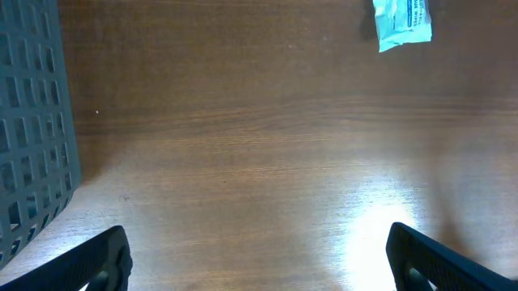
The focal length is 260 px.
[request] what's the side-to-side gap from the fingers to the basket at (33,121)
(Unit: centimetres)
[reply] 23.4 cm to the left
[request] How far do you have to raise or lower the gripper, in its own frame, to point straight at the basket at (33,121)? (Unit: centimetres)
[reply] 2.3 cm down
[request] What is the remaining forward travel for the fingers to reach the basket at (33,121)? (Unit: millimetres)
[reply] 181 mm
